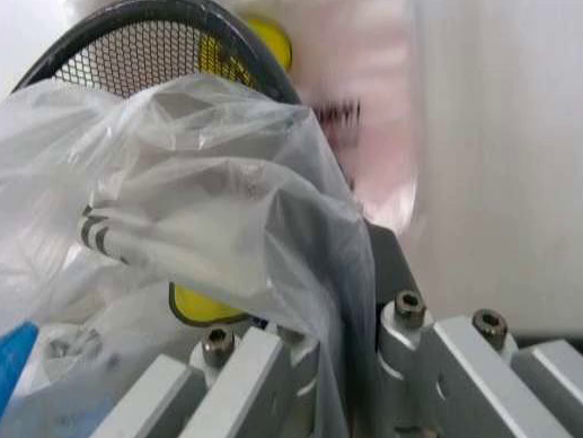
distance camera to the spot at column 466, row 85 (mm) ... 379
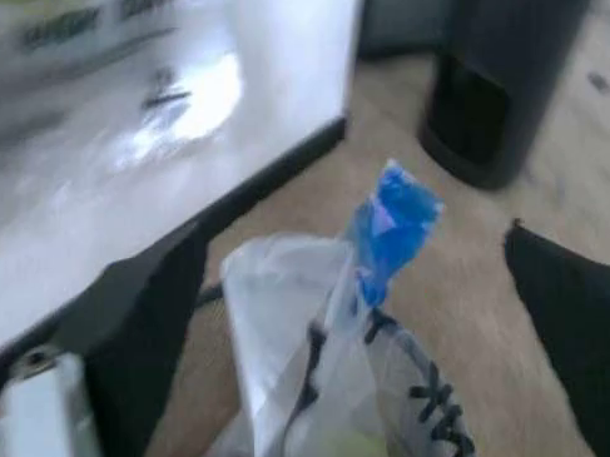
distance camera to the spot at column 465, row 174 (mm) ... 813
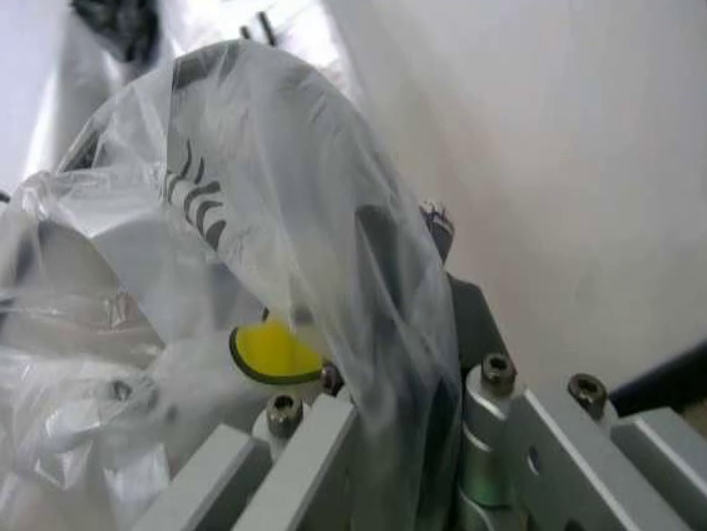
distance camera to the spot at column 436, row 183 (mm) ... 431
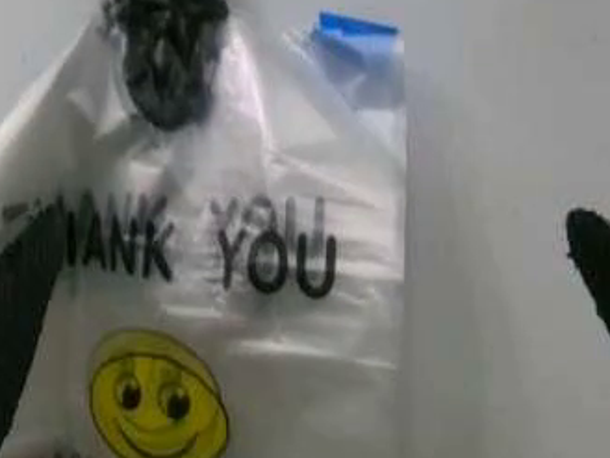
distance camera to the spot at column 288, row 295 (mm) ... 367
